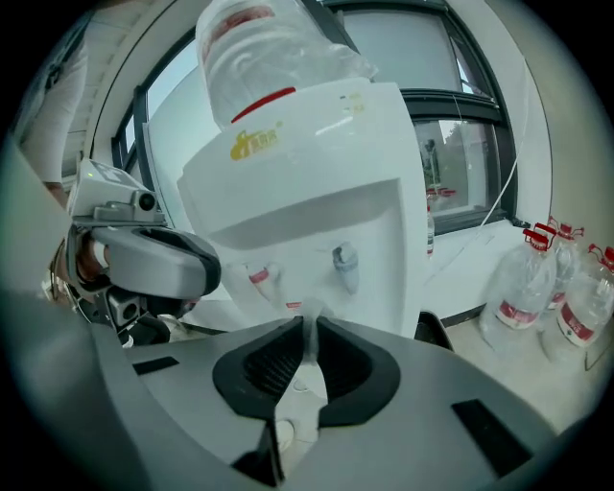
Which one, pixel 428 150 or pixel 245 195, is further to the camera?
pixel 428 150

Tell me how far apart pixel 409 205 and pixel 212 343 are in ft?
0.621

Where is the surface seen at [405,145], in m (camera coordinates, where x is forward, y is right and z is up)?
(0.111, 0.096, 0.101)

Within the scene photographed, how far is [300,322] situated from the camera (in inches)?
4.03

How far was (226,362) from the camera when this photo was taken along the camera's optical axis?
0.043m

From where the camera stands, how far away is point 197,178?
0.485 feet

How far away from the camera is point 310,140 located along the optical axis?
0.121 meters

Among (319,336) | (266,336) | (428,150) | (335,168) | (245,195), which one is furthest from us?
(428,150)

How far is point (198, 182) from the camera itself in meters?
0.149

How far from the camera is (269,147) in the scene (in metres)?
0.128

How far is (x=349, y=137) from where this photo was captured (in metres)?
0.115

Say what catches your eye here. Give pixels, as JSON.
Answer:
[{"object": "white water dispenser", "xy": [316, 173]}, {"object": "blue tap", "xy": [344, 265]}, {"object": "large water bottle", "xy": [258, 58]}, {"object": "red tap", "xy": [261, 277]}]

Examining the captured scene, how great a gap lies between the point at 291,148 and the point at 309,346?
177 mm

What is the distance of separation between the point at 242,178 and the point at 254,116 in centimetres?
7.4

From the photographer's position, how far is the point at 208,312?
0.852 meters

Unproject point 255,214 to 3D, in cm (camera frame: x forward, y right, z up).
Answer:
(14.9, -5.7, 3.4)

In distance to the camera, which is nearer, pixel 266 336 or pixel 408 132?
pixel 266 336

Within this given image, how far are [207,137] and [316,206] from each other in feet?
3.545
